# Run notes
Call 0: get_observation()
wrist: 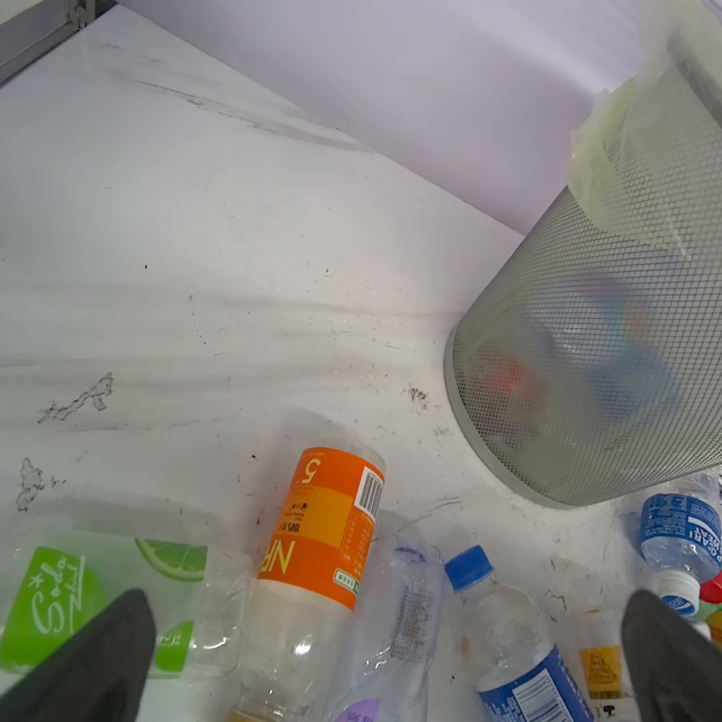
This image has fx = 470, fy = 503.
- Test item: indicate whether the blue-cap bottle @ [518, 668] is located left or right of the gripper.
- Right, as far as I can tell.
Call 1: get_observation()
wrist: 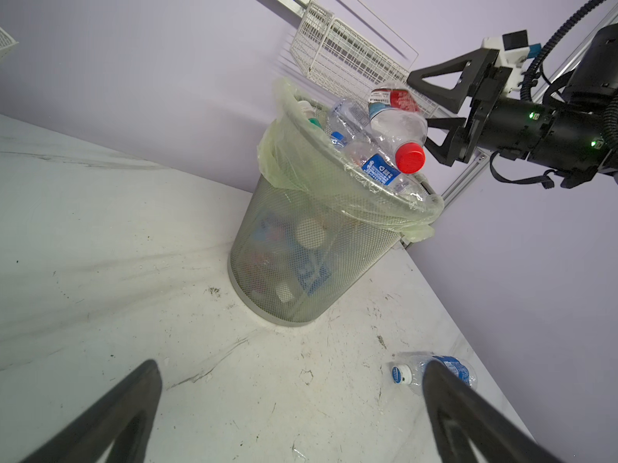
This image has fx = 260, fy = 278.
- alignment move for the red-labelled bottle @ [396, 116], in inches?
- Move the gripper 5.1 in right and 2.2 in up.
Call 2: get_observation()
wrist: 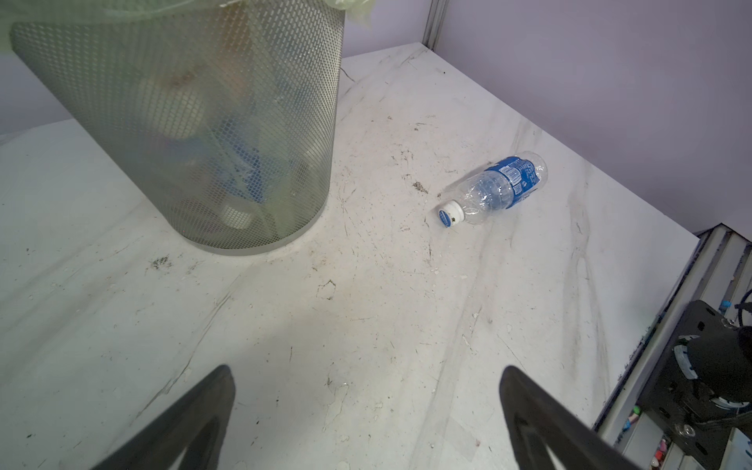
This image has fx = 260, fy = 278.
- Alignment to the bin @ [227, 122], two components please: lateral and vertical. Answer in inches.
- 3.9 in left and 2.7 in up in the gripper's own frame.
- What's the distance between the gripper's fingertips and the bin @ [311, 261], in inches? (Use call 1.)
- The gap is 10.6 in.
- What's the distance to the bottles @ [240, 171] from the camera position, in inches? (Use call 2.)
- Somewhere near 8.8 in.
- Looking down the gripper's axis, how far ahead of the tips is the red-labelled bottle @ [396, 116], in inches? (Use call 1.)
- 11.8 in more.
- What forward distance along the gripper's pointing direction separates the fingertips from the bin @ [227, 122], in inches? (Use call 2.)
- Something like 5.3 in.
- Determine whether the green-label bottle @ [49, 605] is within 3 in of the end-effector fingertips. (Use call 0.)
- no
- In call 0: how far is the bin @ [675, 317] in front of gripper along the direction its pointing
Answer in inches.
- About 7.0 in.
